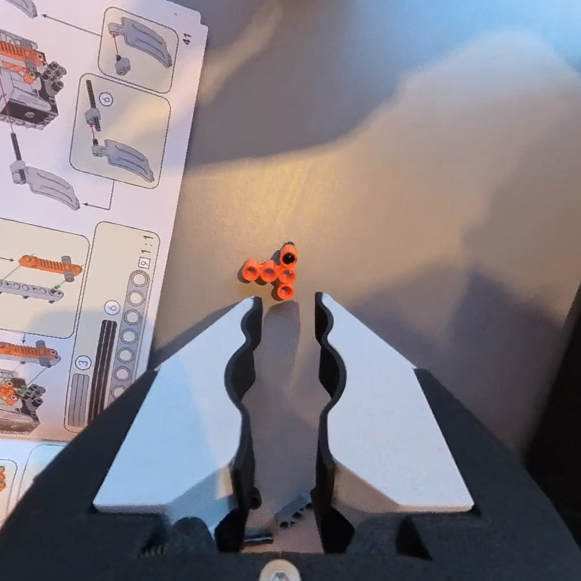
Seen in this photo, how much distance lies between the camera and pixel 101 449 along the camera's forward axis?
2.78 inches

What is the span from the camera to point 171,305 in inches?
6.39

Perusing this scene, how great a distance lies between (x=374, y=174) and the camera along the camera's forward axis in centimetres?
18.1

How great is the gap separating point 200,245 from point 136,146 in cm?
4.6

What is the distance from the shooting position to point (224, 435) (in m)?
0.074

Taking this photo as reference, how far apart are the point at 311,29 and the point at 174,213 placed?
99 millimetres

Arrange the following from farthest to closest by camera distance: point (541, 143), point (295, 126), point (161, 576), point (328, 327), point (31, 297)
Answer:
point (541, 143) > point (295, 126) > point (31, 297) > point (328, 327) > point (161, 576)

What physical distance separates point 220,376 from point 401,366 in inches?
1.88

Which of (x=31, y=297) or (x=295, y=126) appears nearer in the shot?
(x=31, y=297)

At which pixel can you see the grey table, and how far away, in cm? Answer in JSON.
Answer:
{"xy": [396, 181], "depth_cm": 18.4}

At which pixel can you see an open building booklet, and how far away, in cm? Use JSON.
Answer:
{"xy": [1, 181], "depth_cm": 14.4}

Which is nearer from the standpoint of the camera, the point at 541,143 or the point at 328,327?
the point at 328,327

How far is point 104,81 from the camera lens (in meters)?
0.151

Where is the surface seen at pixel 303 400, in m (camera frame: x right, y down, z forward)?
(0.007, 0.057, 0.180)

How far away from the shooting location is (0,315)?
0.463 ft

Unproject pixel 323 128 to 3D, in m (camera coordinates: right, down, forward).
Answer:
(0.015, -0.072, 0.174)

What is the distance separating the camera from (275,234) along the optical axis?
0.172 m

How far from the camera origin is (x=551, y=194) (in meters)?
0.205

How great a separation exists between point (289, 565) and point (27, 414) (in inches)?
5.74
